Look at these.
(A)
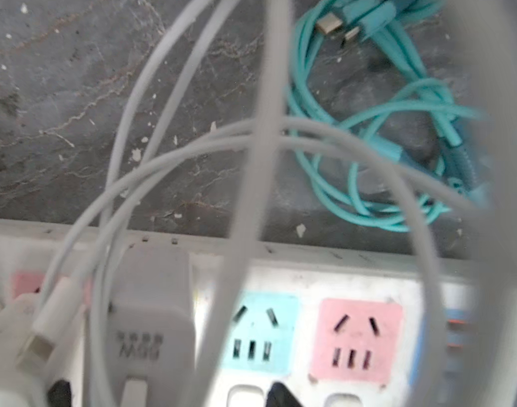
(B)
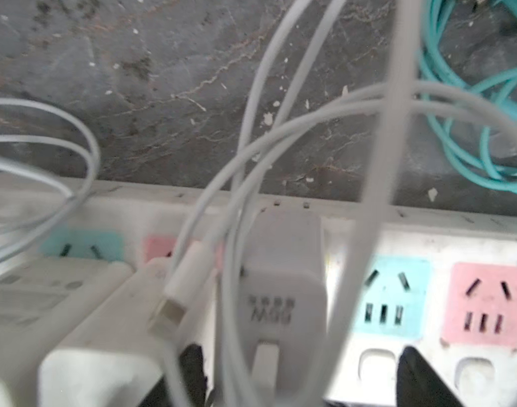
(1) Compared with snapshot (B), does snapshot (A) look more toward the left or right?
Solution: right
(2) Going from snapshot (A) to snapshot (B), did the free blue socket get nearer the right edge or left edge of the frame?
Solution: right edge
